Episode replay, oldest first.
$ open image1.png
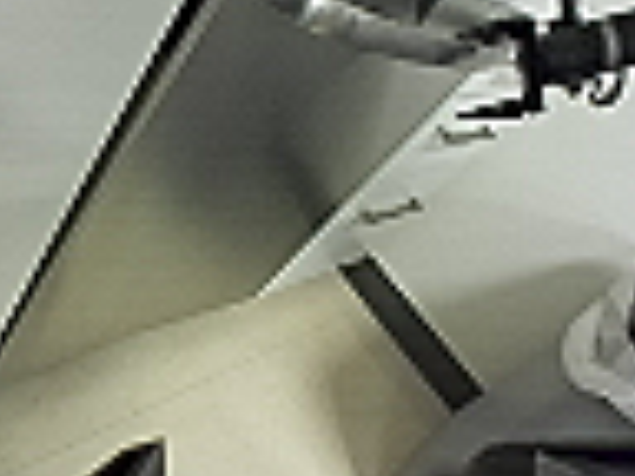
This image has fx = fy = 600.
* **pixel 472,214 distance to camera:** 1.53 m
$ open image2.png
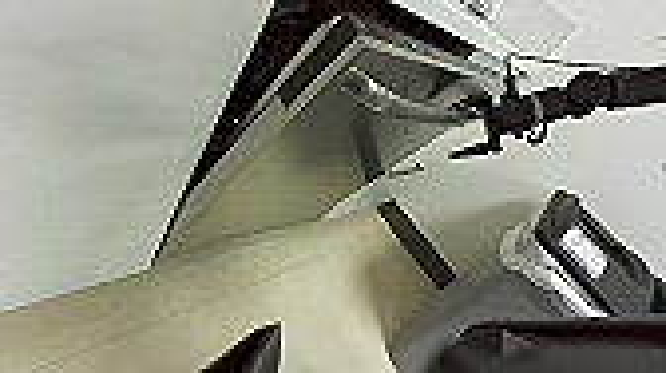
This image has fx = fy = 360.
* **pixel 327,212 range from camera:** 1.28 m
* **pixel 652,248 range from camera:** 1.14 m
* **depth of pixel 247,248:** 1.19 m
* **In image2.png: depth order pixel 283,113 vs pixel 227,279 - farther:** Pixel 227,279
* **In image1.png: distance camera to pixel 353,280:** 1.74 m
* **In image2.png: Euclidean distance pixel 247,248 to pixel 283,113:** 0.77 m
